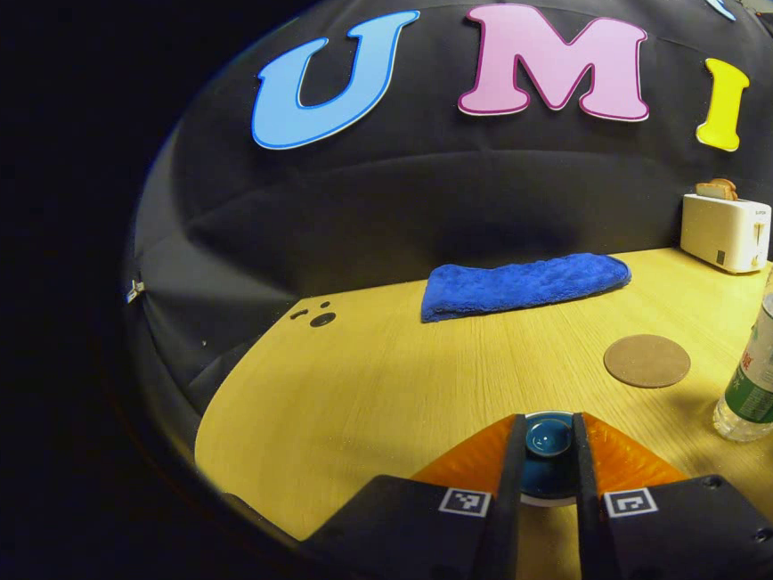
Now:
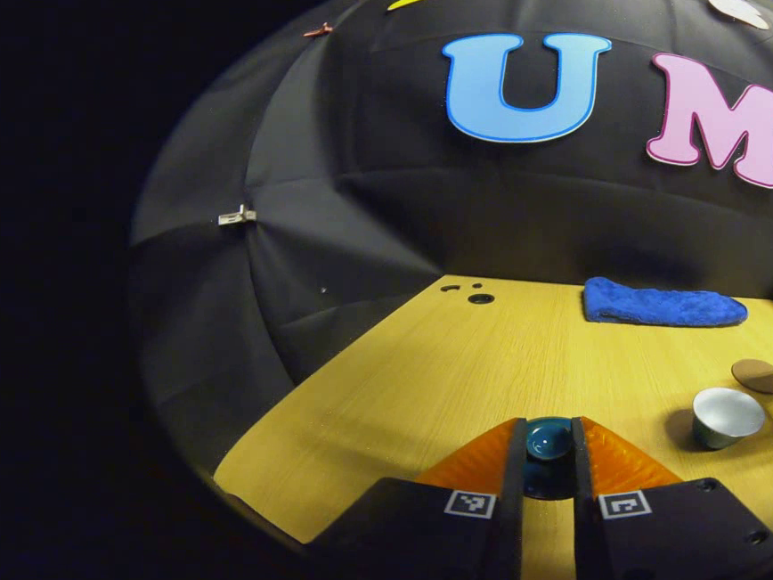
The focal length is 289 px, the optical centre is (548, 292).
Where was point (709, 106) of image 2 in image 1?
[537, 45]
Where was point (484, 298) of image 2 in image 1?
[327, 317]
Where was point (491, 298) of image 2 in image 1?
[332, 317]
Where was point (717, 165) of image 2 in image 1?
[555, 105]
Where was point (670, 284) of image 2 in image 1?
[531, 255]
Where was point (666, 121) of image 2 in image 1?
[481, 71]
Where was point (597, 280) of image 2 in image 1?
[442, 269]
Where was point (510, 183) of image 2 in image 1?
[321, 186]
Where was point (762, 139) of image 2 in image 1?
[614, 70]
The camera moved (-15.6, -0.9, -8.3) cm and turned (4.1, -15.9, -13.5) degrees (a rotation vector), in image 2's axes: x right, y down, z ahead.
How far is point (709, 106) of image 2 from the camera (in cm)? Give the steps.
Same point in image 1: (537, 45)
Lens distortion: too large to triangulate
Estimated depth ≈ 41.4 cm
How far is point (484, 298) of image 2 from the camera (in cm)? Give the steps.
Same point in image 1: (327, 317)
Lens distortion: too large to triangulate
Estimated depth ≈ 60.3 cm
